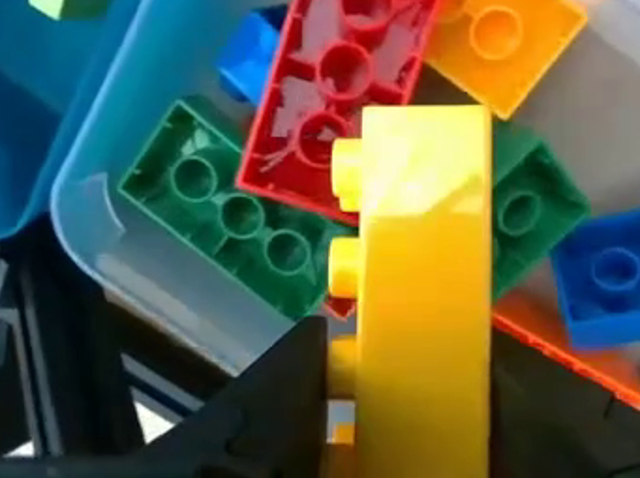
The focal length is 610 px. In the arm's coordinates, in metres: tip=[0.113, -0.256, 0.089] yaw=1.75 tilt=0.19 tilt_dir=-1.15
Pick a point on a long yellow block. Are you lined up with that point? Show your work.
Long yellow block: pixel (421, 319)
Spot straight below the gripper: (378, 345)
Offset right in the picture ≈ 0.008 m
Offset up in the picture ≈ 0.017 m
Picture right, in the arm's axes = (cos(yaw), sin(yaw)) = (cos(1.75), sin(1.75)) = (-0.178, 0.984)
Picture up, in the arm's axes = (-sin(yaw), cos(yaw)) = (-0.984, -0.178)
Move = offset right × picture right + offset up × picture up = 0.008 × (-0.178, 0.984) + 0.017 × (-0.984, -0.178) = (-0.018, 0.005) m
Target = tip + move = (0.113, -0.256) + (-0.018, 0.005) = (0.095, -0.251) m
Distance to move = √((-0.018)² + 0.005²) = 0.019 m
Lined up (within 0.02 m)? 0.019 < 0.02, so yes
